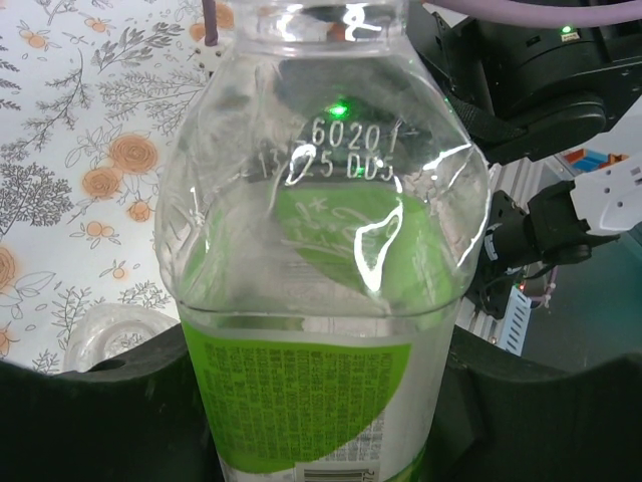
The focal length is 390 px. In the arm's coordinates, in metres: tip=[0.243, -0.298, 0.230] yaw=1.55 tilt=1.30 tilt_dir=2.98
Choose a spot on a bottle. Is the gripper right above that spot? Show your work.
Bottle: at (322, 213)
Spot straight below the gripper: (206, 354)
Error right in the picture ≈ -0.042 m (measured in the arm's xy plane; from this camera angle, the point appears right of the landing spot)
Error up in the picture ≈ -0.015 m (measured in the arm's xy plane; from this camera angle, the point appears above the landing spot)
Picture right, in the arm's axes = (cos(yaw), sin(yaw)) = (cos(1.55), sin(1.55)) = (0.021, 1.000)
Picture up, in the arm's axes = (-sin(yaw), cos(yaw)) = (-1.000, 0.021)
Move = error right × picture right + error up × picture up = -0.042 × (0.021, 1.000) + (-0.015) × (-1.000, 0.021) = (0.014, -0.042) m
Goal = tip + move = (0.243, -0.298) + (0.014, -0.042) = (0.257, -0.340) m
Length of the move = √(0.014² + (-0.042)²) = 0.044 m
Lined up (within 0.02 m)? 0.044 ≥ 0.02, so no
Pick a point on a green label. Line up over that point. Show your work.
Green label: at (284, 404)
Spot straight below the gripper: (206, 354)
Error right in the picture ≈ -0.038 m (measured in the arm's xy plane; from this camera angle, the point appears right of the landing spot)
Error up in the picture ≈ -0.041 m
Picture right, in the arm's axes = (cos(yaw), sin(yaw)) = (cos(1.55), sin(1.55)) = (0.021, 1.000)
Picture up, in the arm's axes = (-sin(yaw), cos(yaw)) = (-1.000, 0.021)
Move = error right × picture right + error up × picture up = -0.038 × (0.021, 1.000) + (-0.041) × (-1.000, 0.021) = (0.040, -0.039) m
Goal = tip + move = (0.243, -0.298) + (0.040, -0.039) = (0.283, -0.337) m
Length of the move = √(0.040² + (-0.039)²) = 0.056 m
Lined up before the move (within 0.02 m)? 0.056 ≥ 0.02, so no
